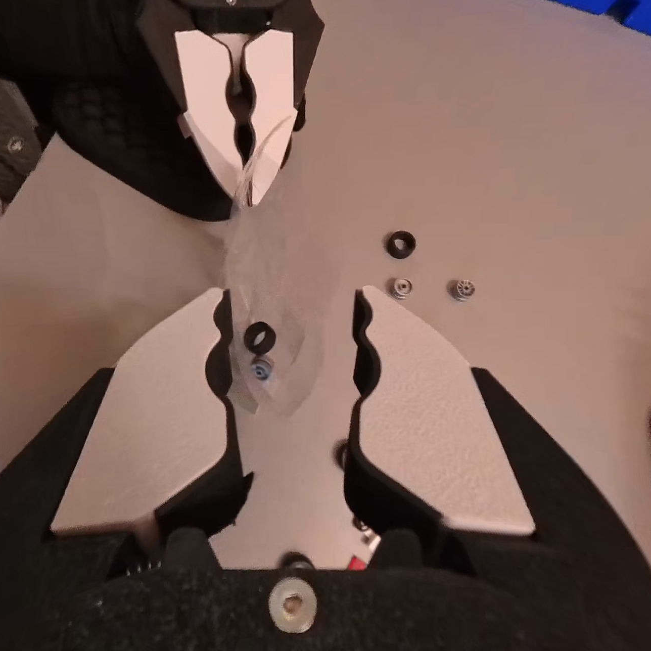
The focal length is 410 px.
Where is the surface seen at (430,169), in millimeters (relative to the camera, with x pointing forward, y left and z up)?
(355, -87, 134)

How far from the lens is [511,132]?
1.250 ft

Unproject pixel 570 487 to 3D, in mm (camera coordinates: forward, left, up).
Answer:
(72, -40, -27)

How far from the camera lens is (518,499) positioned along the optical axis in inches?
2.72

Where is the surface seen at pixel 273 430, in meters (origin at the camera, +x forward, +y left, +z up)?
(0.272, 0.037, -0.071)

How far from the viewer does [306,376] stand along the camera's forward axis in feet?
0.94

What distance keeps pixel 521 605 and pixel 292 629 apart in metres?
0.03

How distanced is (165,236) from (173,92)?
0.12 meters

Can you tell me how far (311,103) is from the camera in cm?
35.5

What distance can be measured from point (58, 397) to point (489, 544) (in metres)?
0.28

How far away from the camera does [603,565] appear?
2.42 inches

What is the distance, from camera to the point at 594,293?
346 millimetres

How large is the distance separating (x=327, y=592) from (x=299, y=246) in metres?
0.28

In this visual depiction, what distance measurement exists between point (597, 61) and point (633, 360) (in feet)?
1.00

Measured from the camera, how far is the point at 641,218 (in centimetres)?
37.6

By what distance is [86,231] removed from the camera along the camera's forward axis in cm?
28.8

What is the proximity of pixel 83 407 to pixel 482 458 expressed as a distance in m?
0.08

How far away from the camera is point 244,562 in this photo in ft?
0.81
